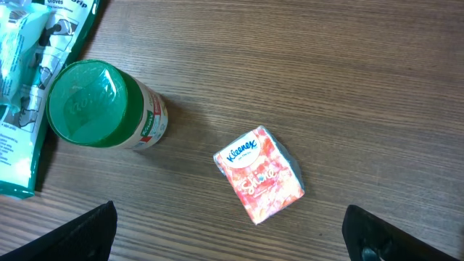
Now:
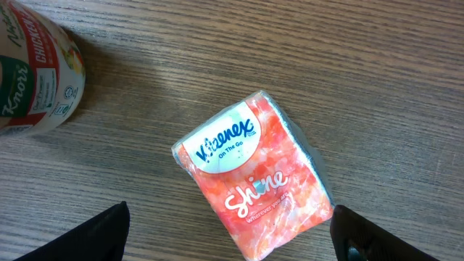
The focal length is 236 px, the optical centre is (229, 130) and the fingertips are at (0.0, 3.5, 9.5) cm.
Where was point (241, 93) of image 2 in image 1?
[252, 128]
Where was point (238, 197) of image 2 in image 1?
[248, 182]
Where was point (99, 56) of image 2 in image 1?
[175, 108]
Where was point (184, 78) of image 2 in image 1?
[220, 120]
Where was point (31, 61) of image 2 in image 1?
[154, 111]
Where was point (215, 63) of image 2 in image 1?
[237, 111]
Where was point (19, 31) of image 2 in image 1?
[151, 99]
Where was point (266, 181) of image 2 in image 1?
[264, 174]
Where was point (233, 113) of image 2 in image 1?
[245, 137]
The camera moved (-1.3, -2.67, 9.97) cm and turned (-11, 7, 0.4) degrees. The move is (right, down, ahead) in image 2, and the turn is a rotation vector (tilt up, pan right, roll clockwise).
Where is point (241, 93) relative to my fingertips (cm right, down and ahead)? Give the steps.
Same point in image 1: (252, 128)
Lens distortion: small
With the camera's turn undone = (252, 128) rotated by (11, -7, -0.4) degrees = (223, 82)
Parallax in x = 223 - 241 = -18 px
Pixels from centre = 223 - 229 = -6 px
Depth = (focal length * move right - pixels from centre * move ahead) / parallax = (236 * (-1.3) - (-6) * 9.97) / (-18) = (-306.8 - (-59.82)) / (-18) = -246.98 / (-18) = 13.7 cm
Right of the camera = (x - centre x) * depth / focal length = (241 - 229) * 13.7 / 236 = 0.7 cm
Down from the camera = (y - centre y) * depth / focal length = (93 - 130) * 13.7 / 236 = -2.1 cm
Offset = (right, down, depth) - fingertips = (0.7, -2.1, 13.7) - (0.0, 3.5, 9.5) = (0.7, -5.6, 4.2) cm
Would the fingertips close on that exact spot? no
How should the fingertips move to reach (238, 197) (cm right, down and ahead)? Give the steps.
Same point in image 1: (248, 182)
Lens distortion: small
With the camera's turn undone = (248, 182) rotated by (11, -7, -0.4) degrees = (219, 136)
Parallax in y = 136 - 197 = -61 px
Pixels from centre = 136 - 130 = 6 px
Depth = (focal length * move down - pixels from centre * move ahead) / parallax = (236 * (-2.67) - 6 * 9.97) / (-61) = (-630.12 - 59.82) / (-61) = -689.94 / (-61) = 11.3 cm
Right of the camera = (x - centre x) * depth / focal length = (238 - 229) * 11.3 / 236 = 0.4 cm
Down from the camera = (y - centre y) * depth / focal length = (197 - 130) * 11.3 / 236 = 3.2 cm
Offset = (right, down, depth) - fingertips = (0.4, 3.2, 11.3) - (0.0, 3.5, 9.5) = (0.4, -0.3, 1.8) cm
Would the fingertips close on that exact spot? no
